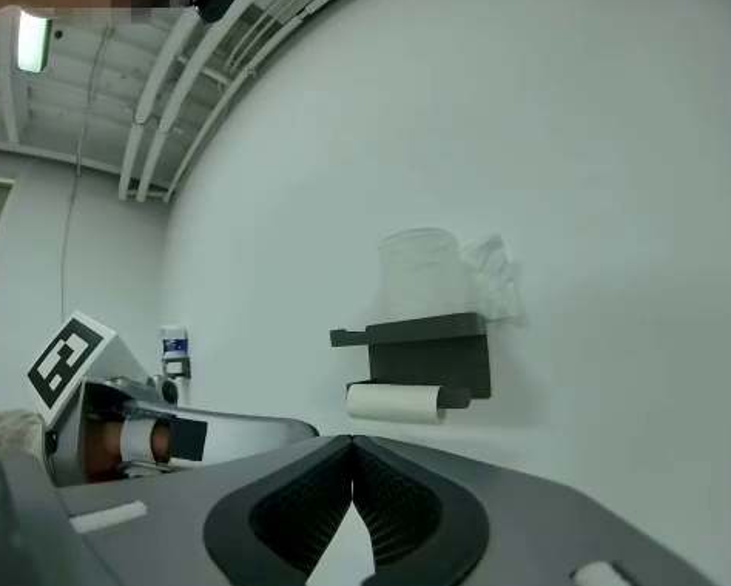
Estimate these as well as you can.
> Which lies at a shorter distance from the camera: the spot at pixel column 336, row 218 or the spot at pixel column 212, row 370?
spot at pixel column 336, row 218
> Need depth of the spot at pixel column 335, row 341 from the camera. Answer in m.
0.267
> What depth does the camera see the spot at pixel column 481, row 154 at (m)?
0.272
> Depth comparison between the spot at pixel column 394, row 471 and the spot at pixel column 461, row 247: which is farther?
spot at pixel column 461, row 247
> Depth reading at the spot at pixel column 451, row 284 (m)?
0.227
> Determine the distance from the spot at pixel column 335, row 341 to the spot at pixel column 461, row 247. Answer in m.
0.193
